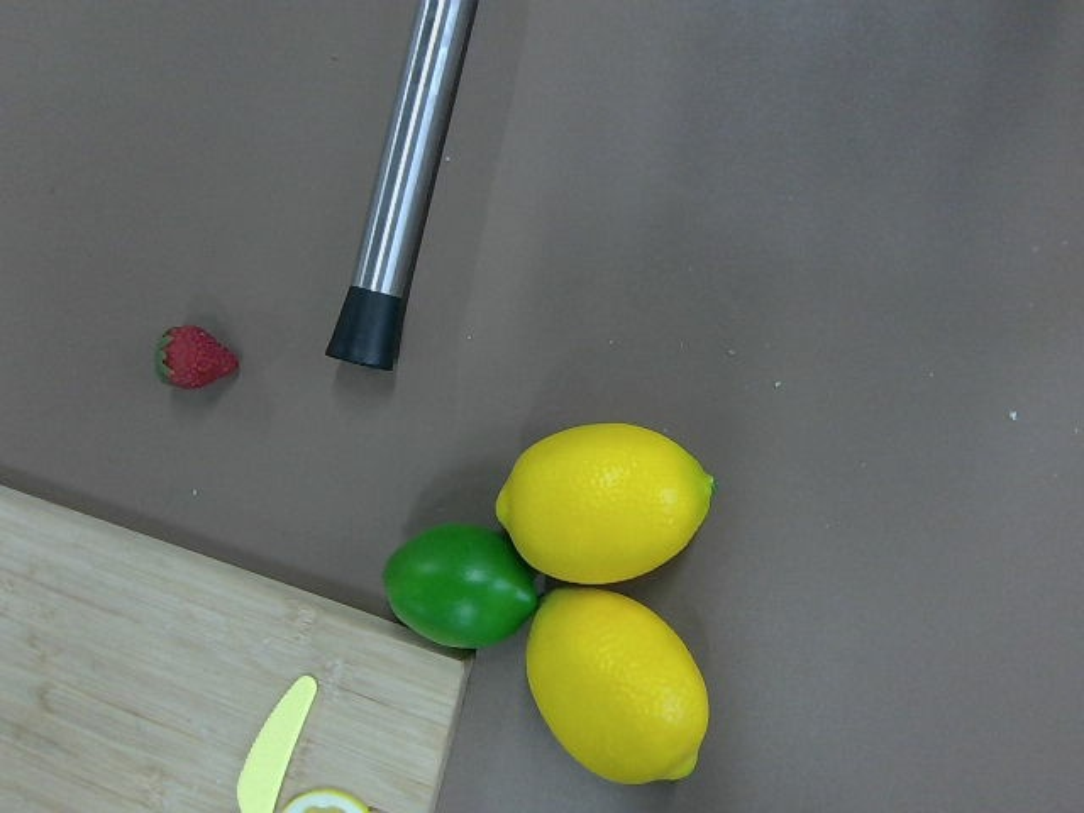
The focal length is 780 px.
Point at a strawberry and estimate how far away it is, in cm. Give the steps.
Pixel: (193, 359)
Endpoints: (197, 327), (197, 387)
Span in the image = 387 − 327 = 60 px
Real span ≈ 2.9 cm
Depth = focal length × real span ÷ span in the image = 780 × 2.9 ÷ 60 = 37.7 cm
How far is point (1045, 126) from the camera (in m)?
0.327
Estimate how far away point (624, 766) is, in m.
0.314
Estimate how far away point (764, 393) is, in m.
0.353
